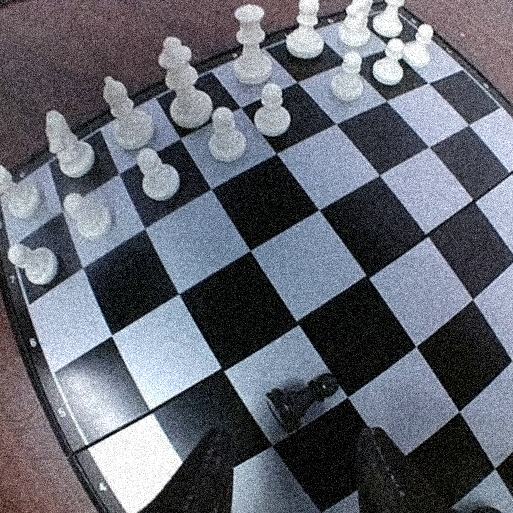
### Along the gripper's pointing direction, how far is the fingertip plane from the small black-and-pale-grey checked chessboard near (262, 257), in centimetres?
6.2

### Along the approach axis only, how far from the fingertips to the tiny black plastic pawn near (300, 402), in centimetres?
2.0

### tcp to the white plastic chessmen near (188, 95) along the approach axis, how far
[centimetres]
9.2

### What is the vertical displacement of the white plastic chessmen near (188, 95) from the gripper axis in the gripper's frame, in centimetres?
up by 9.2

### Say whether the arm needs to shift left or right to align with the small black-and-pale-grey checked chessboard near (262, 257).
left

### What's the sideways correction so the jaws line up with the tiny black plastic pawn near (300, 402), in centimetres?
right by 0.2

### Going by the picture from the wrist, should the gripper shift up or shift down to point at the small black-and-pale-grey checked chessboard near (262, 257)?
up

